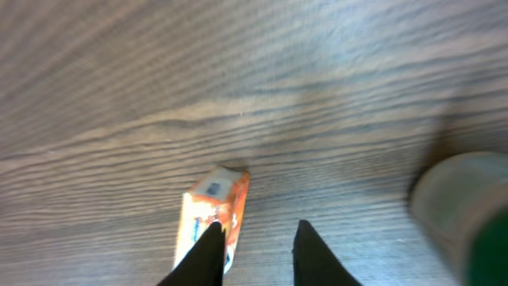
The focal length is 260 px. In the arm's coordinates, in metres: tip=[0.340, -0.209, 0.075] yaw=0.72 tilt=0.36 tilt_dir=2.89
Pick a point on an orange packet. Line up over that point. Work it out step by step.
Orange packet: pixel (214, 199)
Where the gripper would land: (278, 175)
Offset right in the picture ≈ -0.025 m
Offset up in the picture ≈ 0.000 m
Picture right, in the arm's axes = (cos(yaw), sin(yaw)) = (cos(0.72), sin(0.72)) = (0.752, 0.659)
Picture up, in the arm's axes = (-sin(yaw), cos(yaw)) = (-0.659, 0.752)
Move = offset right * picture right + offset up * picture up = -0.025 * (0.752, 0.659) + 0.000 * (-0.659, 0.752) = (-0.019, -0.016) m
Target = tip + move = (0.340, -0.209) + (-0.019, -0.016) = (0.321, -0.225) m
Distance to move = sqrt((-0.019)^2 + (-0.016)^2) = 0.025 m
Lined up before moving (within 0.02 m)? 0.025 >= 0.02, so no
